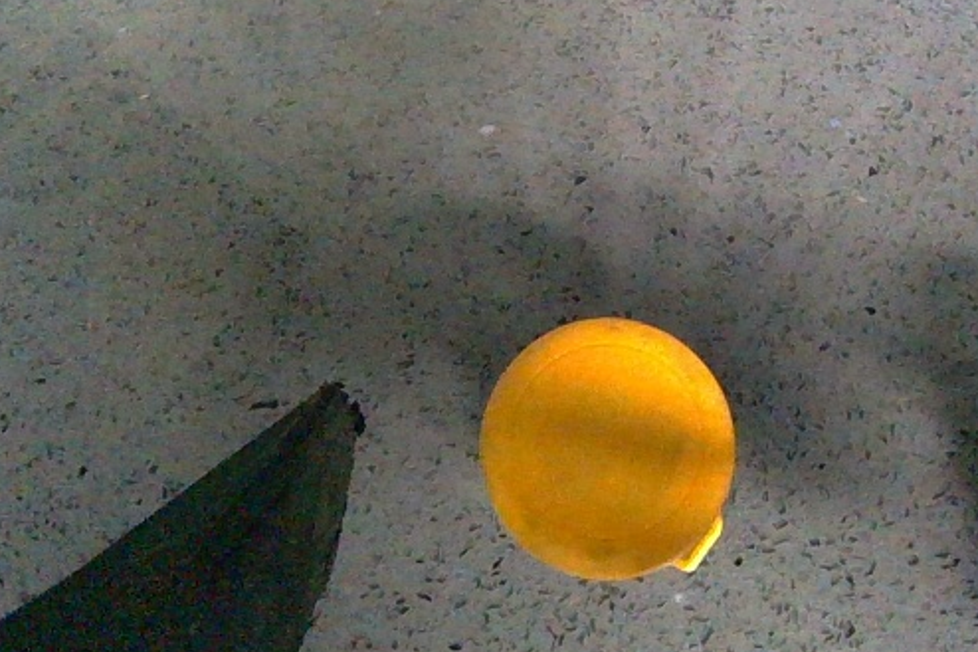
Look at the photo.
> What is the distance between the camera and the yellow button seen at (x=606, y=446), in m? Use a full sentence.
From the viewpoint of this photo, the yellow button seen at (x=606, y=446) is 0.109 m away.
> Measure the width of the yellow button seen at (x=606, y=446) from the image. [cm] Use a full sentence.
The real width of the yellow button seen at (x=606, y=446) is roughly 3.7 cm.
